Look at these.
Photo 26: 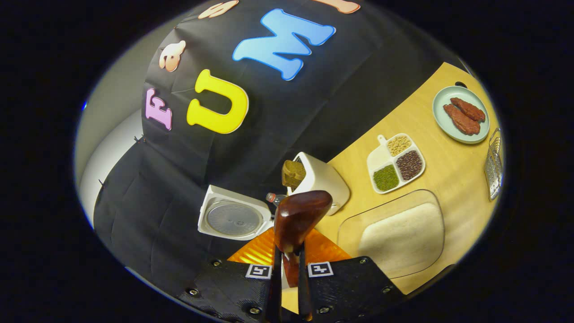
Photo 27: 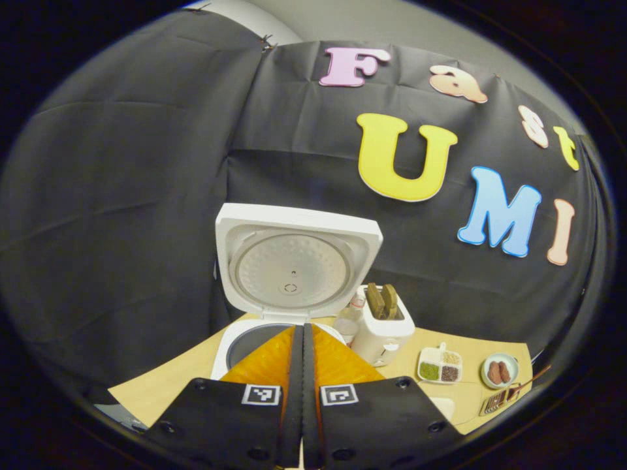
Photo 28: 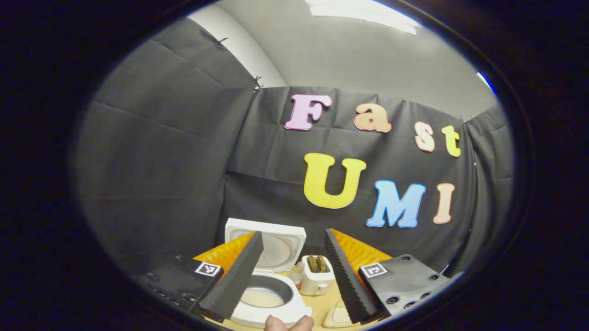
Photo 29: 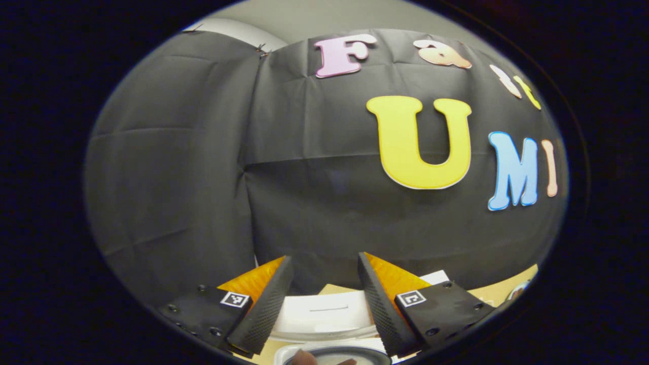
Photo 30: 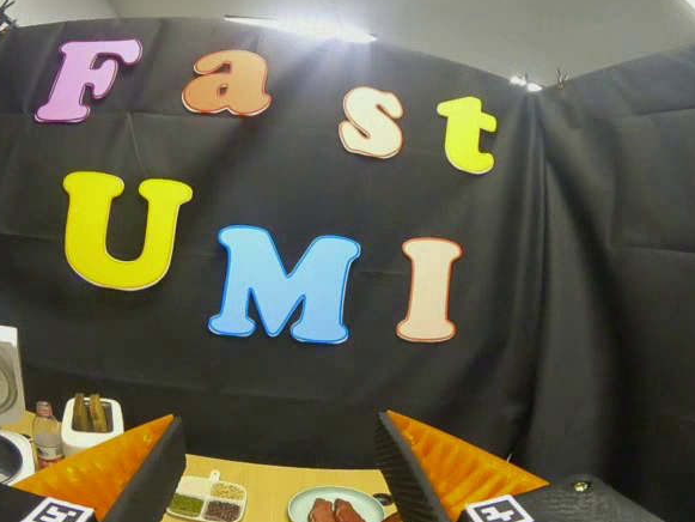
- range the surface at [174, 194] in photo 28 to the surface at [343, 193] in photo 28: 94.8 cm
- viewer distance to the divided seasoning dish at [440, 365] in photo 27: 42.7 cm
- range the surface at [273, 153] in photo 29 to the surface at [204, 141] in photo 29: 30.3 cm
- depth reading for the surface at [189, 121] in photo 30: 83.5 cm
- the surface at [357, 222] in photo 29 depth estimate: 52.0 cm
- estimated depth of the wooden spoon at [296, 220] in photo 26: 7.3 cm
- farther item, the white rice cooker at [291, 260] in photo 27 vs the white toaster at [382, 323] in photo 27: the white toaster
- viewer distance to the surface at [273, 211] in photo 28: 85.5 cm
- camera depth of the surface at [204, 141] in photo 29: 48.5 cm
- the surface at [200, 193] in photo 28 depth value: 76.9 cm
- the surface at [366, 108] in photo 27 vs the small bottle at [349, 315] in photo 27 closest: the small bottle at [349, 315] in photo 27
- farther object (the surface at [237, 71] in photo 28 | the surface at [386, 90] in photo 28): the surface at [386, 90] in photo 28
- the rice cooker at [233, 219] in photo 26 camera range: 40.5 cm
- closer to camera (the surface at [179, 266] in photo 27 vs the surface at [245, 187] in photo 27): the surface at [179, 266] in photo 27
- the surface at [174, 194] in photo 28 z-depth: 58.3 cm
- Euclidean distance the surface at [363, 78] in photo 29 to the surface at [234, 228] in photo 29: 86.7 cm
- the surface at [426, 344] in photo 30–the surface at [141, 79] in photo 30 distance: 109.1 cm
